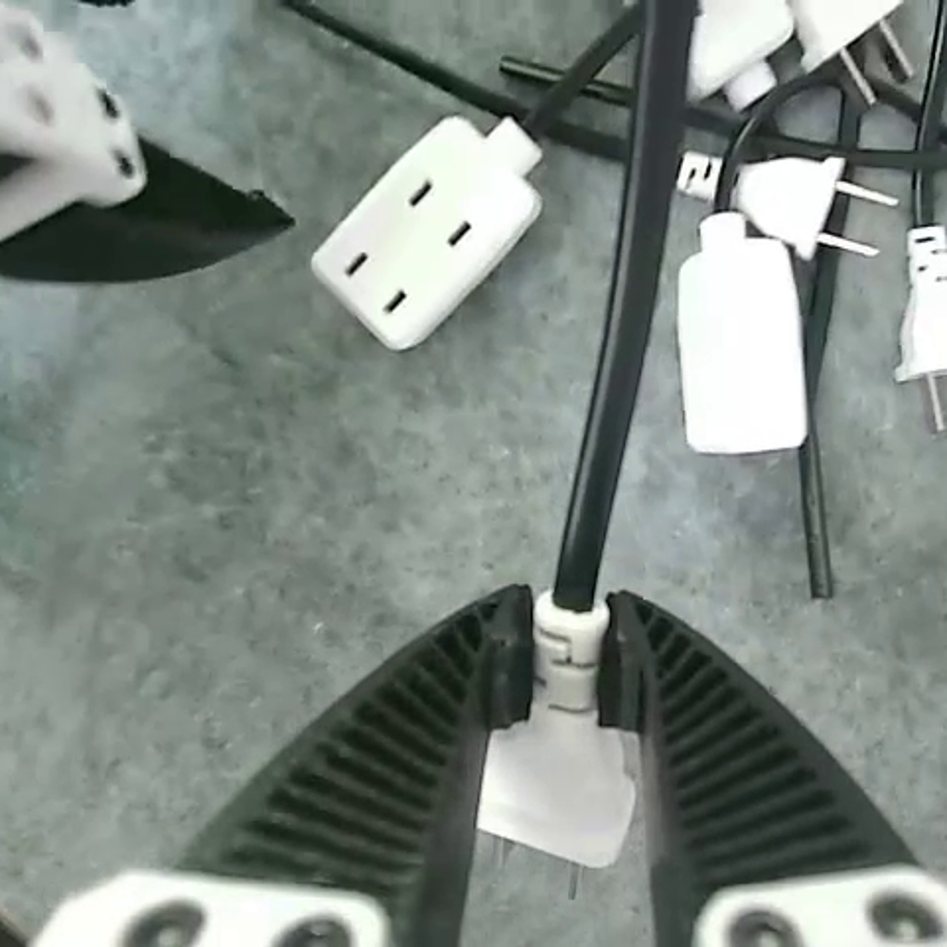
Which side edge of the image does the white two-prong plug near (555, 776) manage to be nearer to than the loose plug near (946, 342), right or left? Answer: Left.
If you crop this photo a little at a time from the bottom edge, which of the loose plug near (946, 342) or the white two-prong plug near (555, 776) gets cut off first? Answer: The white two-prong plug.
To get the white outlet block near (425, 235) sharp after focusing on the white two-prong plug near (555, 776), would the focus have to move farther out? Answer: Yes.
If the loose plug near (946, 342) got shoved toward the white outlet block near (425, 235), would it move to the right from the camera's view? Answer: No.
